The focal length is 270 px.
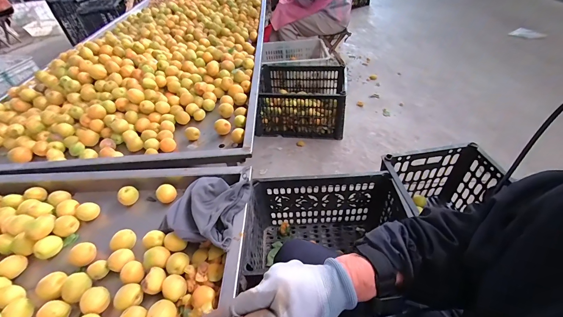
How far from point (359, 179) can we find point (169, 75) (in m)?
0.80

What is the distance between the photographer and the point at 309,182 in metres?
0.87

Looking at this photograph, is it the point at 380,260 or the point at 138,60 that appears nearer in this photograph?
the point at 380,260

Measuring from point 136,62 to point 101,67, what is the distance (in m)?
0.14

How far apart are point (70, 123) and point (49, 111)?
0.08 m

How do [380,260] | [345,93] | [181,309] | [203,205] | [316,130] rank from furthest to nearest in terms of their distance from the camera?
1. [316,130]
2. [345,93]
3. [203,205]
4. [181,309]
5. [380,260]

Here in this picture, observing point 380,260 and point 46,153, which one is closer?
point 380,260

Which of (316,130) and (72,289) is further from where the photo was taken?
(316,130)

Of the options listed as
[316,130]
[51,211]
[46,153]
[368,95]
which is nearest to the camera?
[51,211]

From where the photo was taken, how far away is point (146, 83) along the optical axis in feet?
3.03

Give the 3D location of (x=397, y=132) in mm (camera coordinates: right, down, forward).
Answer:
(613, -141, 1406)

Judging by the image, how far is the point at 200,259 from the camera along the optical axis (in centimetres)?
53.2

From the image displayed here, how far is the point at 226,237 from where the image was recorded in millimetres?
513

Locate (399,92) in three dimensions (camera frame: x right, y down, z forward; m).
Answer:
(0.748, -0.420, 1.679)

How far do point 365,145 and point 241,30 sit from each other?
0.90 metres

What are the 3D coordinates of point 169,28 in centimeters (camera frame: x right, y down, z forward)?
(-61.1, -71.1, 144.5)

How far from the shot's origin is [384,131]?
4.687 ft

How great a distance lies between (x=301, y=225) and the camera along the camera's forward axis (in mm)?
1008

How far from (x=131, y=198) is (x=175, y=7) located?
4.525 ft

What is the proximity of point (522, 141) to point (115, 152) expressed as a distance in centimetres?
171.7

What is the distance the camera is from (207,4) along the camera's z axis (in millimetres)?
1688

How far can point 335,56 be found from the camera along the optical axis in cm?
195.9

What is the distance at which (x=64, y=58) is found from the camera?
40.36 inches
